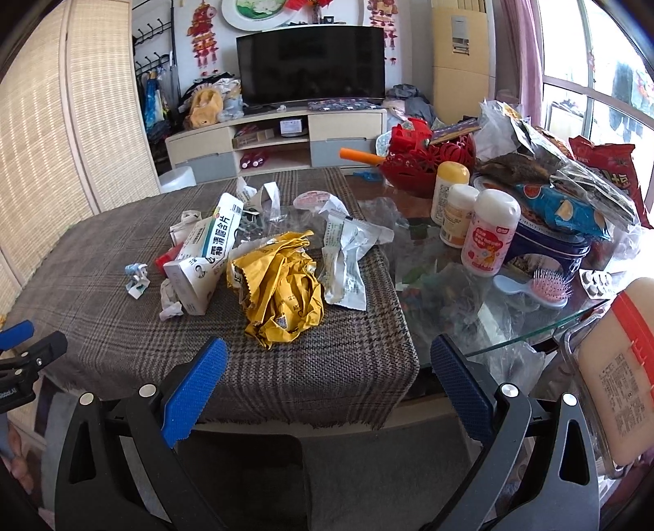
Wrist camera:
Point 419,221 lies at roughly 400 mm from the camera.
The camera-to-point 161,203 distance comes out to 532 mm.
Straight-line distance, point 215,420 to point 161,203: 530 mm.
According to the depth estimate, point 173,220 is 446 mm from the camera.
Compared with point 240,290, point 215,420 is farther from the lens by 81 mm.
